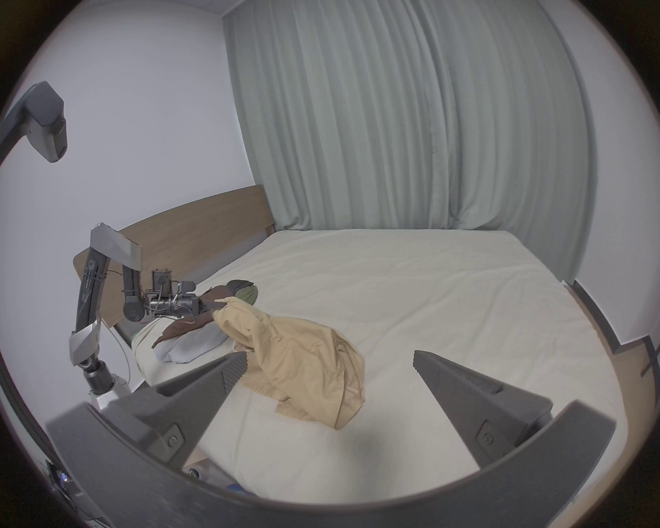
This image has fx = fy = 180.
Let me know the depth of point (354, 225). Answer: 57.5 inches.
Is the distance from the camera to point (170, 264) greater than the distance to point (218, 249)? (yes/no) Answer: No.
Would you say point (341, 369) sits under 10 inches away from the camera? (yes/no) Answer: No.
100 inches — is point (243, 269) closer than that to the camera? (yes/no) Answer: Yes.
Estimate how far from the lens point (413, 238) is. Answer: 42.1 inches.
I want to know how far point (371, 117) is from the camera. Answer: 38.2 inches.
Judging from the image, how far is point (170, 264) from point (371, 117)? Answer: 61.7 inches.
